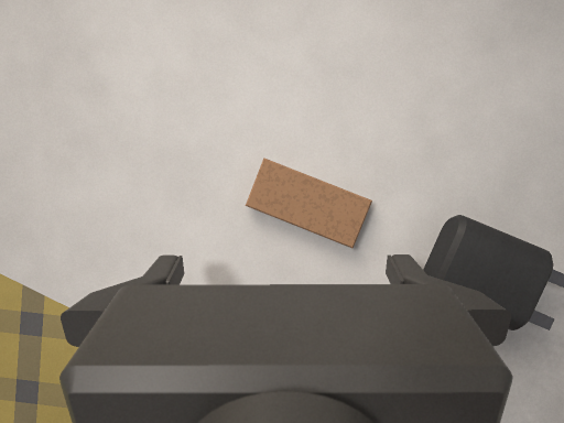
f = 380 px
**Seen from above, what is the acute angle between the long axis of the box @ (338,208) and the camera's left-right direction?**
22 degrees

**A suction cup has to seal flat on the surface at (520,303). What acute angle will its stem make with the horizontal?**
90 degrees

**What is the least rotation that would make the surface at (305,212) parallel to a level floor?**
0 degrees

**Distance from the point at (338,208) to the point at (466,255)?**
0.064 metres

